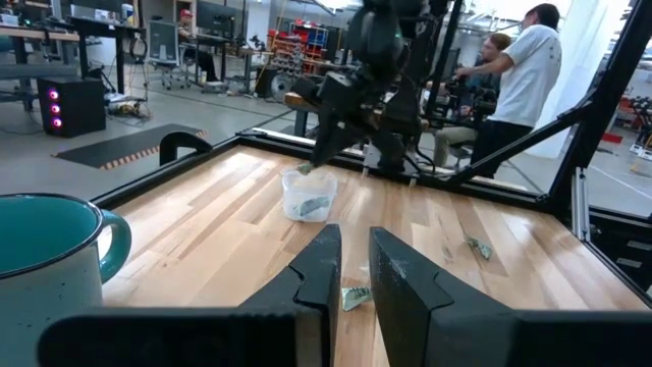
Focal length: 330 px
how far ahead along the gripper direction is the teal mug at x=55, y=271
Approx. 82 millimeters.

If the gripper were to line up with the teal mug at x=55, y=271, would it shift left or right?
Left.

In its own camera frame, must the tool tip rise or drop to point straight at the teal mug at x=55, y=271?
Down.

